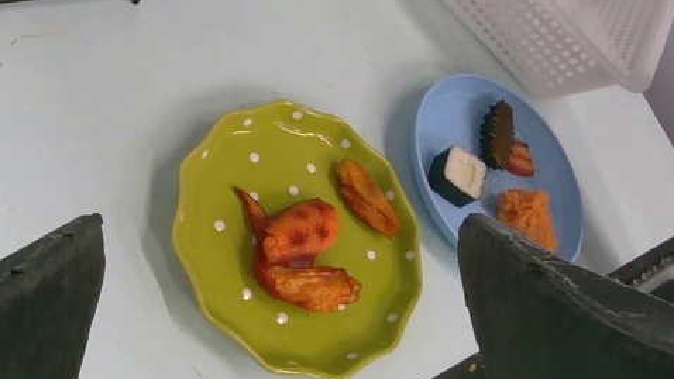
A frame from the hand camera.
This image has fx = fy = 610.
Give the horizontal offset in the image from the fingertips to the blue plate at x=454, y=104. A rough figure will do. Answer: 6 inches to the right.
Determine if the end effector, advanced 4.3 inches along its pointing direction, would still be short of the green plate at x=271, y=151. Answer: Yes.
